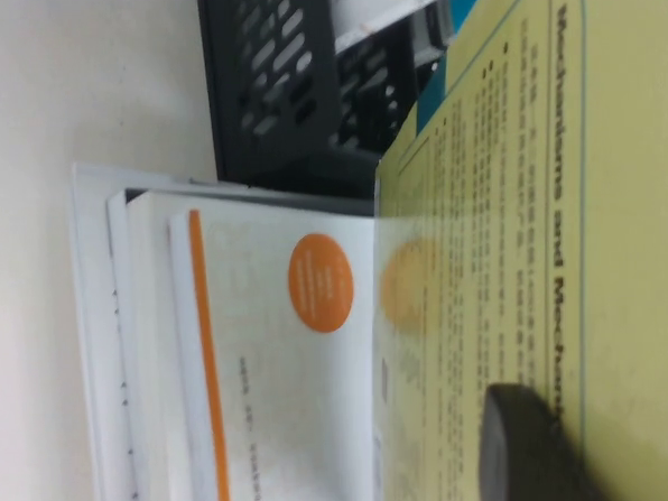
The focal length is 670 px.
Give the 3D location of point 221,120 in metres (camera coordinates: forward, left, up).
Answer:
(0.457, 0.076, 0.088)

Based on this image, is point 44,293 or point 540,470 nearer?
point 540,470

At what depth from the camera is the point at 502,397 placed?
0.344ft

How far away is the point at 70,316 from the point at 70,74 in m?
0.14

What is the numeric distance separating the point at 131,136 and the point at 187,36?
3.73 inches

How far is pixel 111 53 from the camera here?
1.374ft

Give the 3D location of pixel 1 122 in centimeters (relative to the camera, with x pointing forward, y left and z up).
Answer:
(35.9, 17.5, 6.7)

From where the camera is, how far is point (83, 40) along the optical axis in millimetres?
406

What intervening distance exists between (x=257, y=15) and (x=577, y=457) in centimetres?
39.1

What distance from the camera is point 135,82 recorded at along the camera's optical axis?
42.6cm

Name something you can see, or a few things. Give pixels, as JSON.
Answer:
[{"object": "cover", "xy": [580, 207]}]

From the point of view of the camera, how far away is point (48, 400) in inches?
13.61

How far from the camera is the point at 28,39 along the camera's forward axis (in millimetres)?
380

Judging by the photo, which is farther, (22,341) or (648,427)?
(22,341)

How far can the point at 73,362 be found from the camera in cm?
35.8

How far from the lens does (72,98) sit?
15.44 inches

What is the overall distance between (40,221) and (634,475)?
343 millimetres
